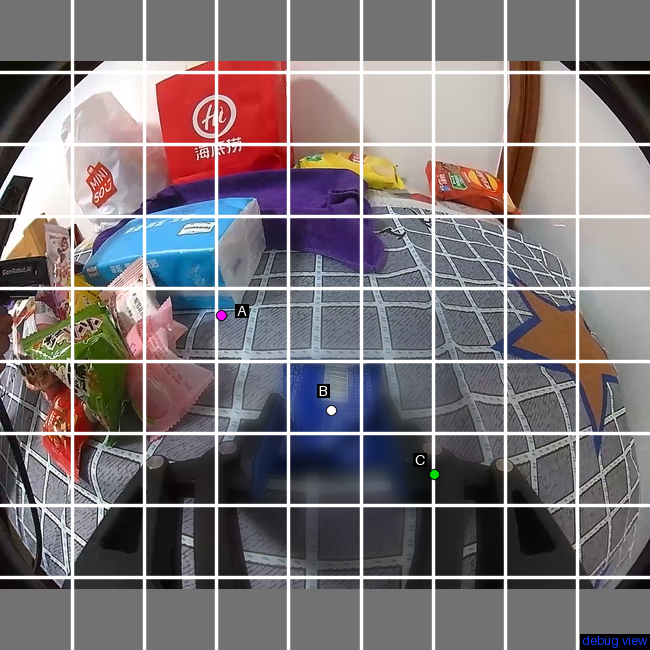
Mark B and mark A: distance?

0.104m

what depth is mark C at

0.062m

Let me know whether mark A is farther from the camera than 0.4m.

No

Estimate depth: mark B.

0.107m

